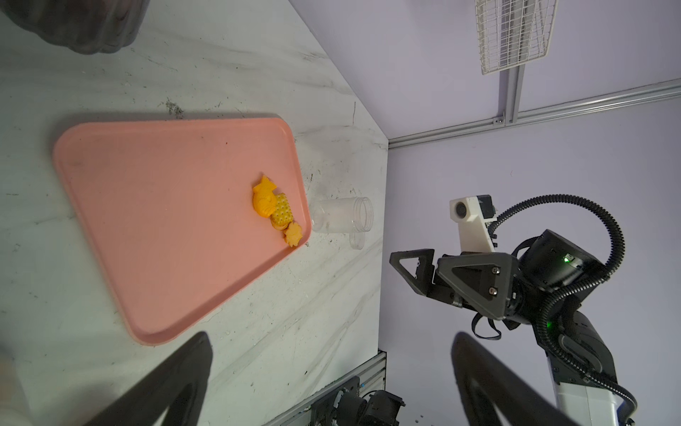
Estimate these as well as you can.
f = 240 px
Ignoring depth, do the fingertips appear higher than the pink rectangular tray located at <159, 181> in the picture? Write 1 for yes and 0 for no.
0
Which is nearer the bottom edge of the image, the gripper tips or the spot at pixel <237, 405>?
the spot at pixel <237, 405>
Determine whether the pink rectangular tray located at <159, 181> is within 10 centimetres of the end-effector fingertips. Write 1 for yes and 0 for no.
0
